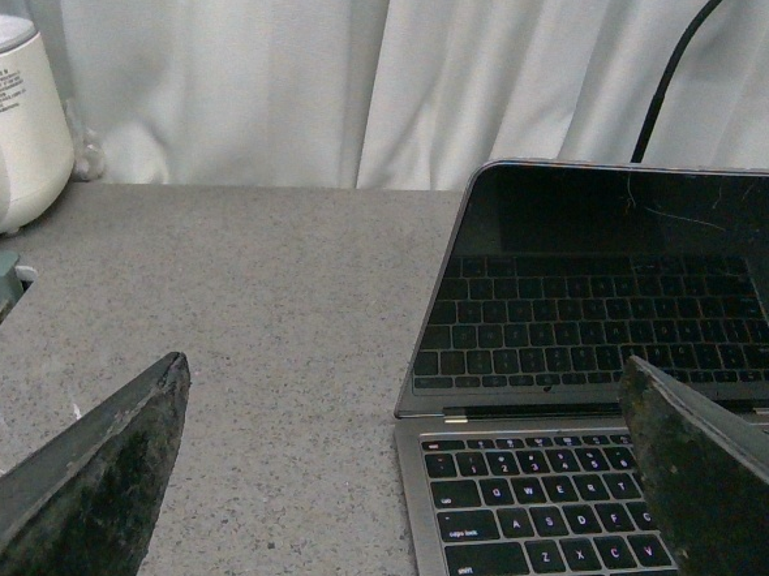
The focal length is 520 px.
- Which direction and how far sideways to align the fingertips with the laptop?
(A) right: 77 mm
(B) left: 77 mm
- (A) right: 77 mm
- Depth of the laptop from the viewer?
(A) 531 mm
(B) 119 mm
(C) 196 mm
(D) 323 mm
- (D) 323 mm
